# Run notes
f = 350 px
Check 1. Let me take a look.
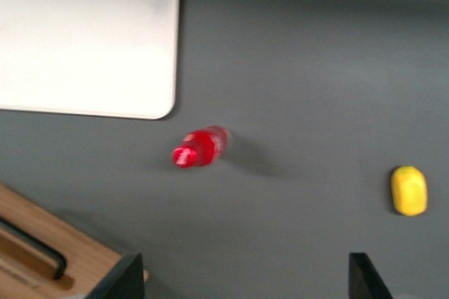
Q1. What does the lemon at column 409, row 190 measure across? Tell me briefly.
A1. Roughly 0.055 m.

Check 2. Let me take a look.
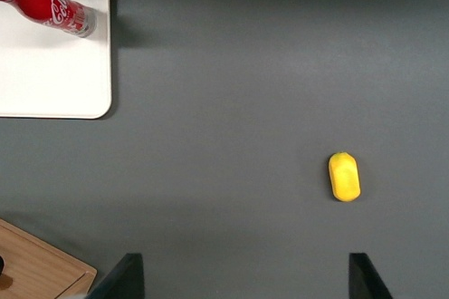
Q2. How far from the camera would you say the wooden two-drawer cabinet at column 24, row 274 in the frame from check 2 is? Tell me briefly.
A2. About 0.535 m.

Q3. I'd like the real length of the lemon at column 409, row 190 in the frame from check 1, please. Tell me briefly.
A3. Looks like 0.079 m.

